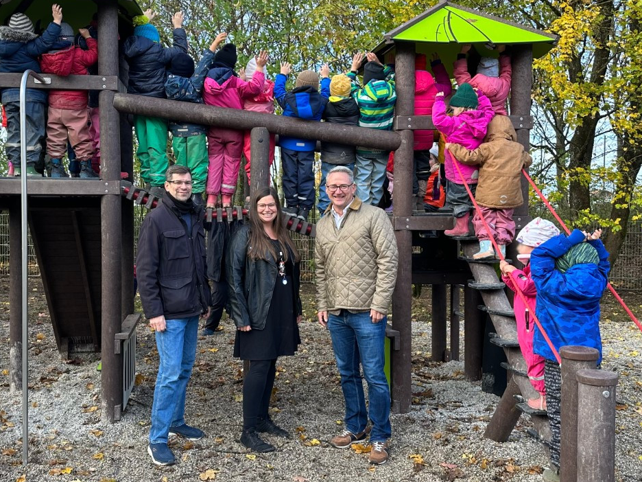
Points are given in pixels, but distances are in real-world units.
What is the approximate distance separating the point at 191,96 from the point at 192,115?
0.25m

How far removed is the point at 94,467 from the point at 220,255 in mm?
1746

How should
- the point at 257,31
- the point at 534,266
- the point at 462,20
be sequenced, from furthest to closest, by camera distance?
1. the point at 257,31
2. the point at 462,20
3. the point at 534,266

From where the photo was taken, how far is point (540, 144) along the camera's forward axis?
14.6 meters

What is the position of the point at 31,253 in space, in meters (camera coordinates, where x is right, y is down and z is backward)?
(-6.33, 0.28, -14.26)

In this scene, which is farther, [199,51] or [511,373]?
[199,51]

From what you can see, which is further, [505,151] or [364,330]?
[505,151]

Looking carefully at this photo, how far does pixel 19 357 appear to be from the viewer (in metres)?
6.54

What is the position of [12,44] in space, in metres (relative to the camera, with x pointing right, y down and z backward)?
(-2.46, -1.56, -5.17)

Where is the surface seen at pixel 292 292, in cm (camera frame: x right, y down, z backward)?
(-22, 38, -503)

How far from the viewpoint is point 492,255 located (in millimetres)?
5708

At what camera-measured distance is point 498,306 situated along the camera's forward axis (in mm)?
5512

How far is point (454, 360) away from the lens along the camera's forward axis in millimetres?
8437

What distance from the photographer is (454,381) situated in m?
7.32

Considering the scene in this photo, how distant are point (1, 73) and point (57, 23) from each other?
0.61m

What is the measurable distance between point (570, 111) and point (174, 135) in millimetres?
7970

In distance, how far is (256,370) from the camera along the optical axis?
4939mm

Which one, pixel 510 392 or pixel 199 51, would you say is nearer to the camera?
pixel 510 392

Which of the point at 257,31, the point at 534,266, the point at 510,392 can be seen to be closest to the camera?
the point at 534,266

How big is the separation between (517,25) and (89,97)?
152 inches

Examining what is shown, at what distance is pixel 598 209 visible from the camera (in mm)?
15044

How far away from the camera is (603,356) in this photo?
29.4 feet

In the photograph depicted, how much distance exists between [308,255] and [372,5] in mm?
5209
